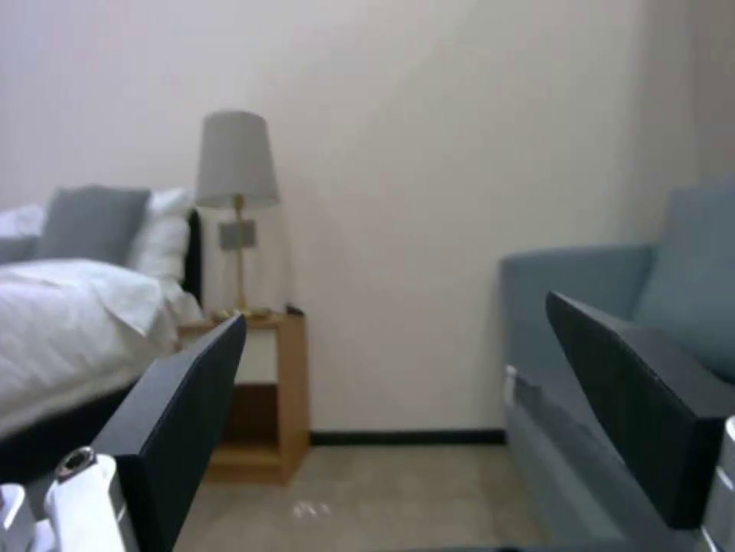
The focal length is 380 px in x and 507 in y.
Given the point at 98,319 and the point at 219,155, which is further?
the point at 219,155

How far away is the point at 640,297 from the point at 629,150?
49.1cm

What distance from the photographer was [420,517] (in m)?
1.106

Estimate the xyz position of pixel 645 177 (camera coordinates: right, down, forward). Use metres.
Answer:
(1.100, -0.284, 1.485)

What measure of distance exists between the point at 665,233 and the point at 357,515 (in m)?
1.198

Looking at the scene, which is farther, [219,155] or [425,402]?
[425,402]

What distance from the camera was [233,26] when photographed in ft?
5.561

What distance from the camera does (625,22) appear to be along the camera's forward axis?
149.2 centimetres

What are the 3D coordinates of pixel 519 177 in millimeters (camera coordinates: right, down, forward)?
(622, -294, 1546)

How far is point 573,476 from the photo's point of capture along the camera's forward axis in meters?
0.695

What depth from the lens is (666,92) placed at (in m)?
1.476

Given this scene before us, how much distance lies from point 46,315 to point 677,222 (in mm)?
1809

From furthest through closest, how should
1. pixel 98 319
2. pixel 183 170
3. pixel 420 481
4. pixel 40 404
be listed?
pixel 183 170 → pixel 420 481 → pixel 98 319 → pixel 40 404

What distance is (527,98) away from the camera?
1.541 m

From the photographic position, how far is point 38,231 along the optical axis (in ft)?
5.105

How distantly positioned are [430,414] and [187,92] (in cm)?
154.2

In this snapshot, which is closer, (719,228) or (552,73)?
(719,228)

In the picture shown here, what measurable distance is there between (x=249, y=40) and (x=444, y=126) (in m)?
0.922

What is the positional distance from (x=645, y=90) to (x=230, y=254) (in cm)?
180.7

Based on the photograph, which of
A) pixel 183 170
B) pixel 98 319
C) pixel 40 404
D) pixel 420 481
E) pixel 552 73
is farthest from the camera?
pixel 183 170

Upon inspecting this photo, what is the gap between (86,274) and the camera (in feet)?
3.758

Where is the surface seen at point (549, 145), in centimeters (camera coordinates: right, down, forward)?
(73.9, -39.0, 153.1)

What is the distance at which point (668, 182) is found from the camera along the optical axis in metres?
1.475
